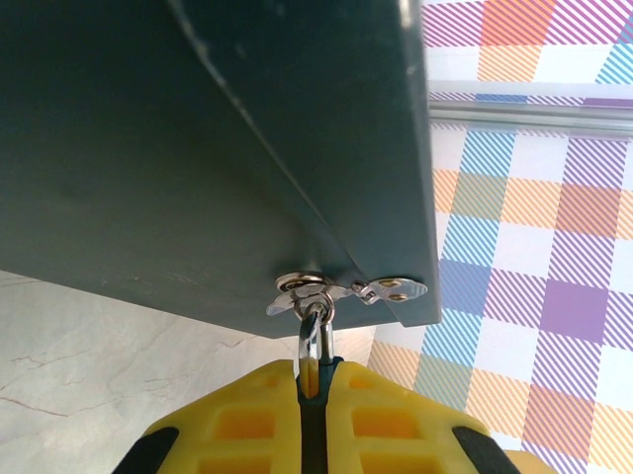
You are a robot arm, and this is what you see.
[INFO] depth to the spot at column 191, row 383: 0.205 m
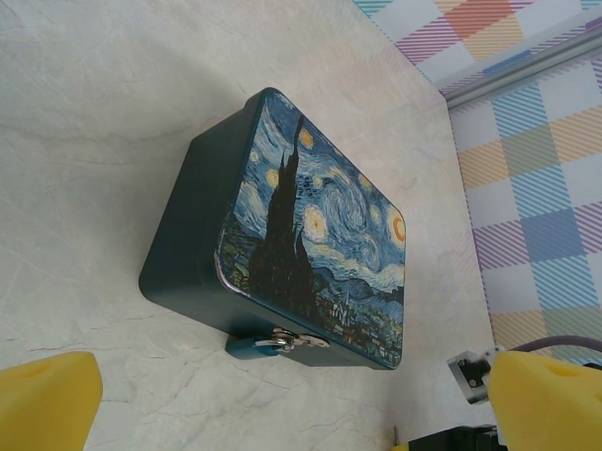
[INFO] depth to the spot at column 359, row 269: 0.259 m
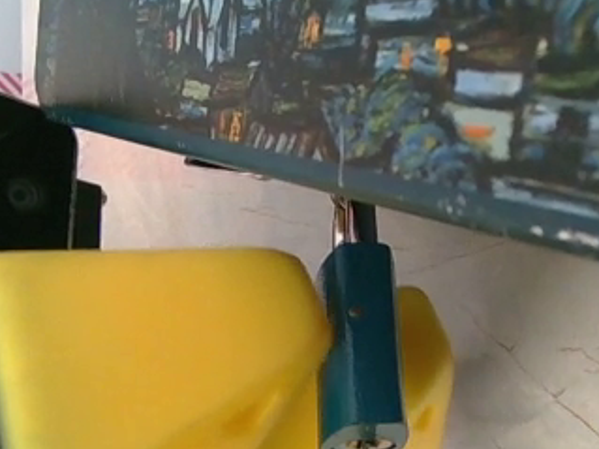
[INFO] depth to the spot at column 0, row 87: 0.645 m
